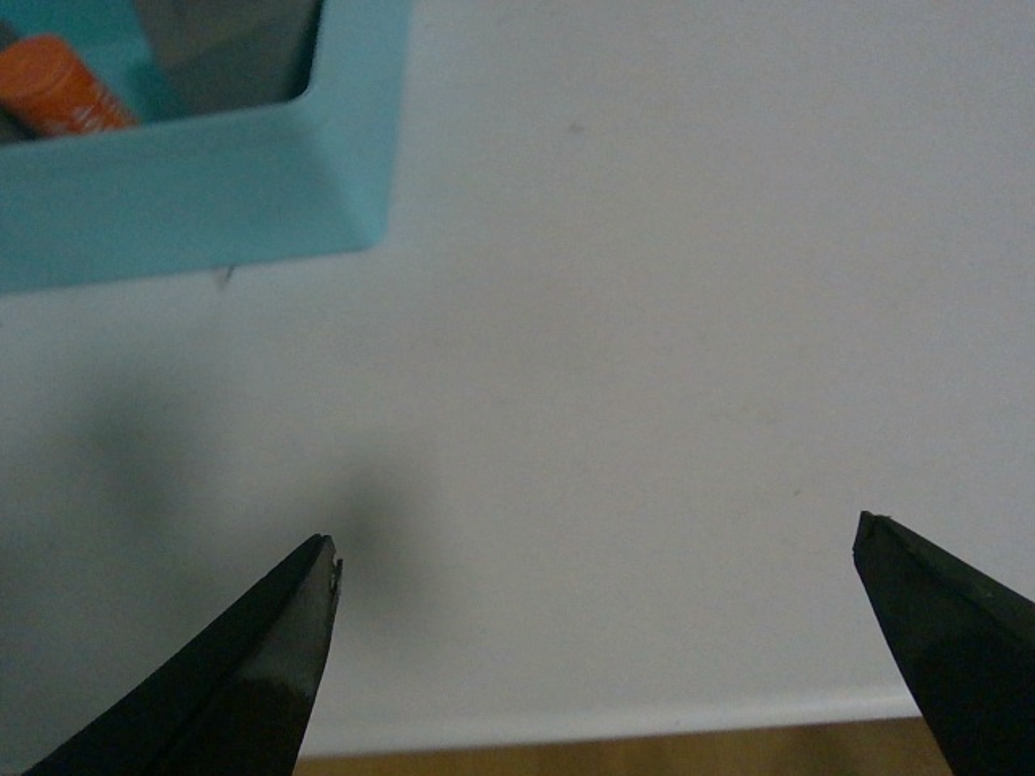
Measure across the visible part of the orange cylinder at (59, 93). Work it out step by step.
True size ~ 4.4 cm
Edges: (26, 125), (88, 68)
Size in pixels = sqrt((88 - 26)**2 + (125 - 68)**2) = 84 px
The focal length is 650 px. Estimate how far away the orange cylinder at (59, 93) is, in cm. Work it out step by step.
Distance = focal length * true size / size in pixels = 650 * 4.4 / 84 = 34.0 cm
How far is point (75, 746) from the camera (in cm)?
6.2
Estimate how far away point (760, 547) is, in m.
0.26
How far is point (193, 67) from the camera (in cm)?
31.9
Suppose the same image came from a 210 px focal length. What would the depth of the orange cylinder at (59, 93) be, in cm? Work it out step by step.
Distance = focal length * true size / size in pixels = 210 * 4.4 / 84 = 11.0 cm
